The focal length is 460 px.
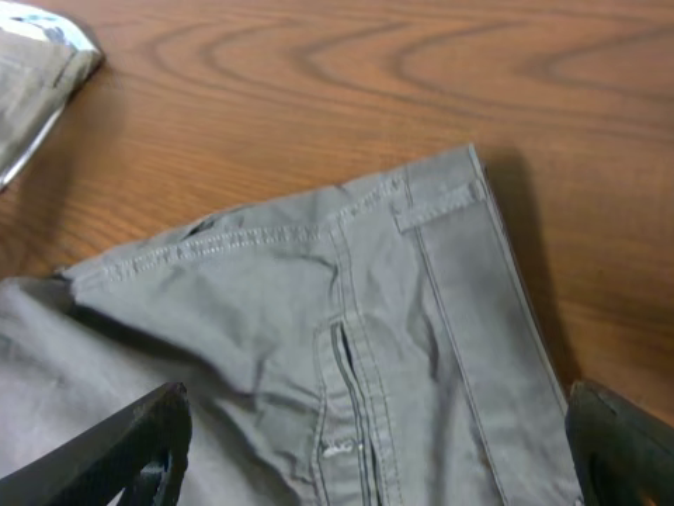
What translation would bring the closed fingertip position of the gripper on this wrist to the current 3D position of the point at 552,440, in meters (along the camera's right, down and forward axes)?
(0.085, 0.046, 0.093)

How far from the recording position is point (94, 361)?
0.984 feet

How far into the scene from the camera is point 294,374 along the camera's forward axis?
0.265m

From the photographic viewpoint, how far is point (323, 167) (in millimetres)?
335

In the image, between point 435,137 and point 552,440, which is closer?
point 552,440

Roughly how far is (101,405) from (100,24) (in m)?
0.469

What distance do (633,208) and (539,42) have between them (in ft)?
0.468

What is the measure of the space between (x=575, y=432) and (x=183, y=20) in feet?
1.762

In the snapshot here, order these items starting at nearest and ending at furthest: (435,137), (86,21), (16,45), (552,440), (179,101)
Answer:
(552,440) < (435,137) < (179,101) < (16,45) < (86,21)

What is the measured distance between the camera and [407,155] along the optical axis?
12.23 inches

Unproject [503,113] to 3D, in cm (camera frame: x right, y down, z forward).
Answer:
(11.1, -9.3, 29.5)

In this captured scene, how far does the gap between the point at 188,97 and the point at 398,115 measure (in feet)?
0.702

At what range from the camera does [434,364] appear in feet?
0.710

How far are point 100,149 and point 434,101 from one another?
0.322 meters

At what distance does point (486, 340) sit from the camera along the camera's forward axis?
0.211m

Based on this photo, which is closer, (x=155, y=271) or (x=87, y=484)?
(x=87, y=484)

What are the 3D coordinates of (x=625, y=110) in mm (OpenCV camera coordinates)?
(176, -87, 262)

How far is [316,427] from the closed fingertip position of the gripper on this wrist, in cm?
16.0

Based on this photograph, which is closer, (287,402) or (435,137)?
(287,402)

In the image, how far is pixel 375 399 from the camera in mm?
228

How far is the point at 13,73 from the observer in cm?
51.0

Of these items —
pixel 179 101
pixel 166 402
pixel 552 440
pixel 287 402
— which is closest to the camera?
pixel 166 402

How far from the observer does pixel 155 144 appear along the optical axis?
42.2 cm

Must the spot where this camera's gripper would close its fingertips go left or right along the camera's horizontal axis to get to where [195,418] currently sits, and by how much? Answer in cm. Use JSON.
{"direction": "left", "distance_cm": 8.5}

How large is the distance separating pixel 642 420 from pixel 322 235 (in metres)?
0.219

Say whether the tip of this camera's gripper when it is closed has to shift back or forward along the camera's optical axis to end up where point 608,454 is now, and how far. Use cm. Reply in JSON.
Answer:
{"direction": "back", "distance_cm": 2.2}

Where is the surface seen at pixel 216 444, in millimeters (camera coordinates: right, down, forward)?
(-64, 103, 249)
